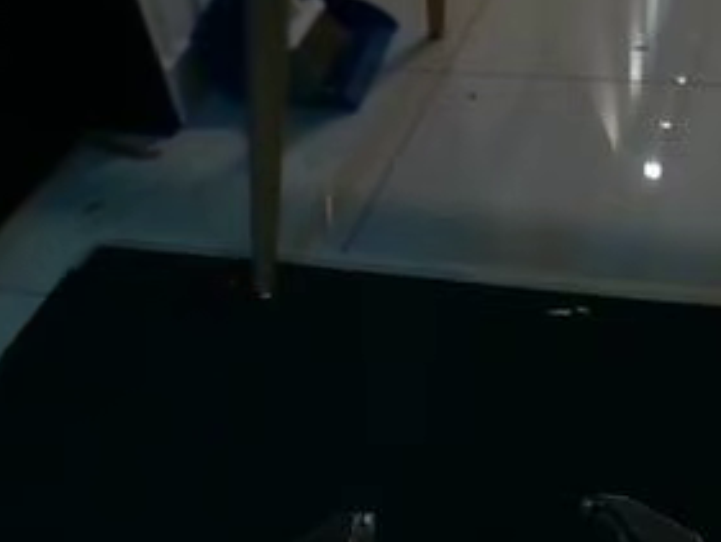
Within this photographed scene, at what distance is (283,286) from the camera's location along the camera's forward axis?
4.274 feet

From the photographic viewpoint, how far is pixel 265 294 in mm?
1296

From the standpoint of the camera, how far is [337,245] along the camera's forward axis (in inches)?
53.09

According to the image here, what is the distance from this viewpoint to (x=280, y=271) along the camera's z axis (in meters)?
1.33

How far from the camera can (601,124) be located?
1.44 meters

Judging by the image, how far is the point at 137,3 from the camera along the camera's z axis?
1497 millimetres

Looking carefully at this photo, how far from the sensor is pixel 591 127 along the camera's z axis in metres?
1.44

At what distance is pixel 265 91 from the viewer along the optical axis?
1134 millimetres

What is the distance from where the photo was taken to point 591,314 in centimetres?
116.4
